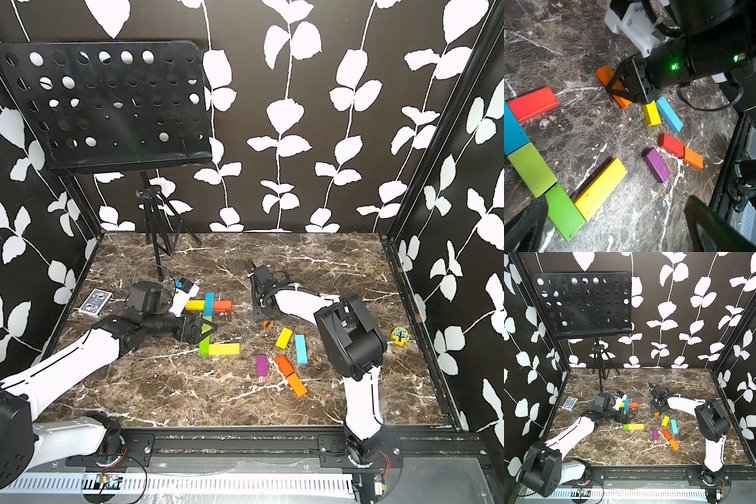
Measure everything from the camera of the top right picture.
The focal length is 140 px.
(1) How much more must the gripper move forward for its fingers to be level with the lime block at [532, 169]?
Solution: 7.1 centimetres.
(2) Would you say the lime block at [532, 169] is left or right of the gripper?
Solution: Left.
